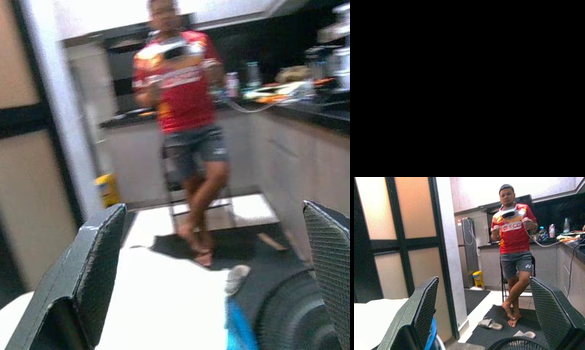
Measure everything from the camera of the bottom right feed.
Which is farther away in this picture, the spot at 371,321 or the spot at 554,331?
the spot at 371,321
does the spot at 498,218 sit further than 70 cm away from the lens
yes
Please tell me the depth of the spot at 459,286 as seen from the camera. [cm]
132.8 cm
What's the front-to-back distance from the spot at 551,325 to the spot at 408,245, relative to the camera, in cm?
87.5 cm
